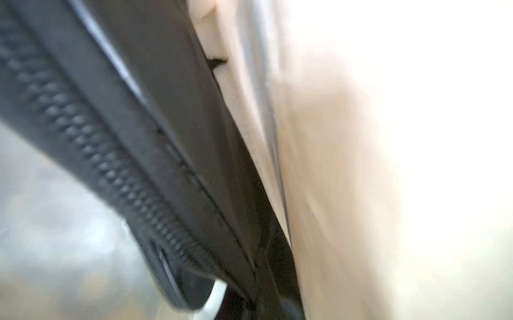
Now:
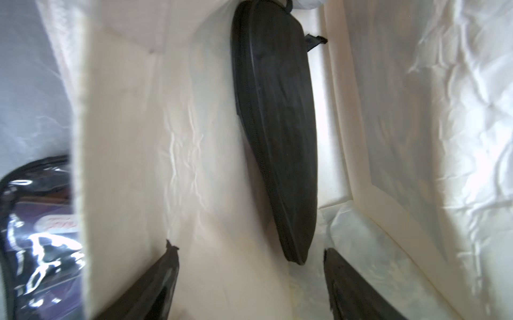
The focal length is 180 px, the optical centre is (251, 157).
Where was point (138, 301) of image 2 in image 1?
on the gripper
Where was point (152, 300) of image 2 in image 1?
on the gripper
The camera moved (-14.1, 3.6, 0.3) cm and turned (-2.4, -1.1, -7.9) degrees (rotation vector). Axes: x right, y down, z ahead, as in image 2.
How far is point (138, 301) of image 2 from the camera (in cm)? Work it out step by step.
In image 1: it moves with the camera, so can't triangulate
Estimated depth ≈ 6.3 cm
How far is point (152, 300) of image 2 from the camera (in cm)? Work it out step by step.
In image 1: it moves with the camera, so can't triangulate
Estimated depth ≈ 7.0 cm
